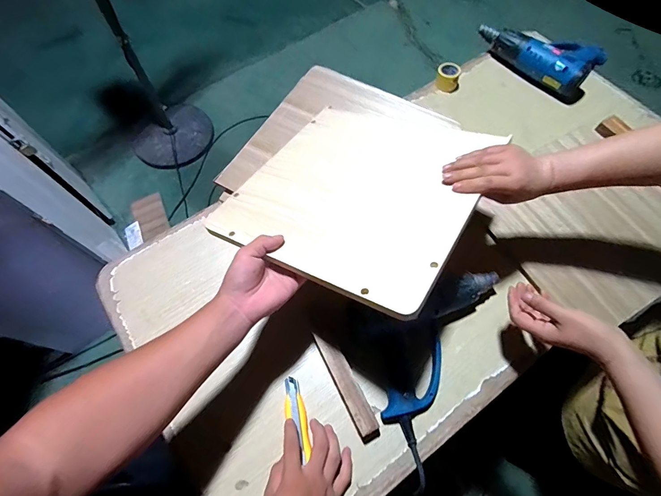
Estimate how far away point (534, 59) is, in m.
0.82
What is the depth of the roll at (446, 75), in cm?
83.6
